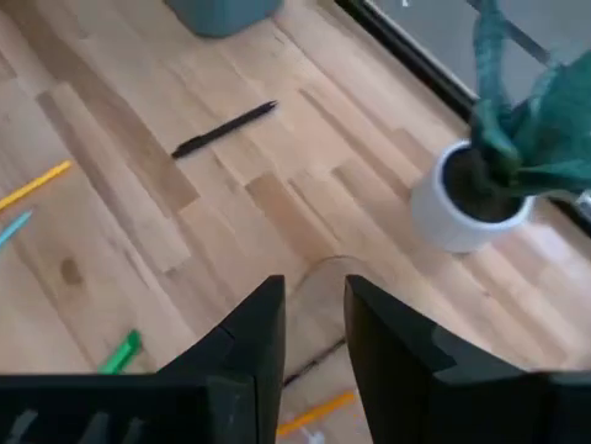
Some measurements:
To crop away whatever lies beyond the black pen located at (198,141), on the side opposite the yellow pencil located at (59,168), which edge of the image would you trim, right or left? right
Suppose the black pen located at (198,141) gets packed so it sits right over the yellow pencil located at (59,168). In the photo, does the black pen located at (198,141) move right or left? left
